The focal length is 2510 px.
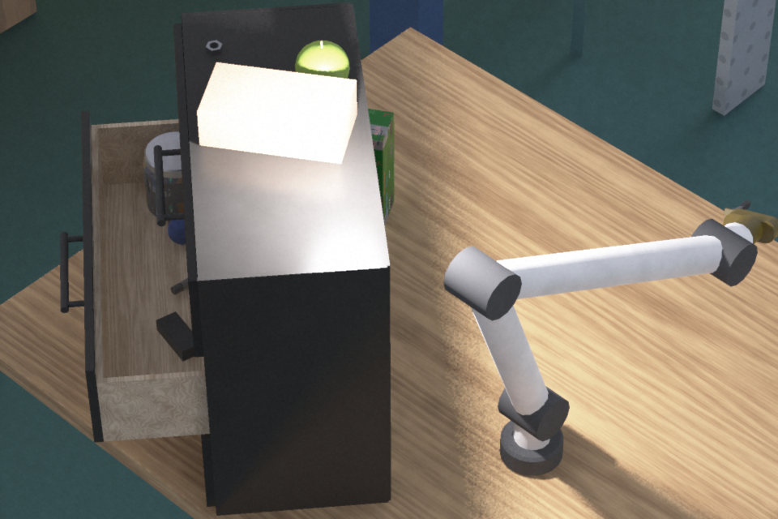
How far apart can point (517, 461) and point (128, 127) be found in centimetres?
70.0

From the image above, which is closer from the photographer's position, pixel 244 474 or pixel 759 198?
pixel 244 474

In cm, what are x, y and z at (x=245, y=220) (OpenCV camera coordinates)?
(-17.4, -4.7, 303.1)

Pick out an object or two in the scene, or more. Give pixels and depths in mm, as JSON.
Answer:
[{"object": "box", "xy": [277, 113], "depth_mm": 3085}, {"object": "block", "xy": [177, 335], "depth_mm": 3256}]

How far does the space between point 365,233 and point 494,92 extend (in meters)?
0.90

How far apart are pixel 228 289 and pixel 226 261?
34 mm

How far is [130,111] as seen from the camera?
520.8 centimetres

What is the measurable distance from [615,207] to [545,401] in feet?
1.74

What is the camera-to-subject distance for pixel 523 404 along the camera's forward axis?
3.21 metres

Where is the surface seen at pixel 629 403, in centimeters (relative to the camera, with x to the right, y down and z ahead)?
(32.5, 19.5, 339.4)

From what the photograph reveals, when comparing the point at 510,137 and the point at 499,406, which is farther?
the point at 510,137

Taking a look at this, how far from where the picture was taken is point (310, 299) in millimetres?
2997

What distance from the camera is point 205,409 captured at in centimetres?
312.9

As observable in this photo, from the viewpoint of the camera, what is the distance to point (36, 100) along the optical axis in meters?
5.24

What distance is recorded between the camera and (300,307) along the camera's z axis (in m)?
3.00

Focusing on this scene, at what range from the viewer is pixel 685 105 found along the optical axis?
5214 mm

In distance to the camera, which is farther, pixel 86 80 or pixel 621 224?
pixel 86 80

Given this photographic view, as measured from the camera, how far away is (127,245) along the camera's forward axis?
3404 millimetres
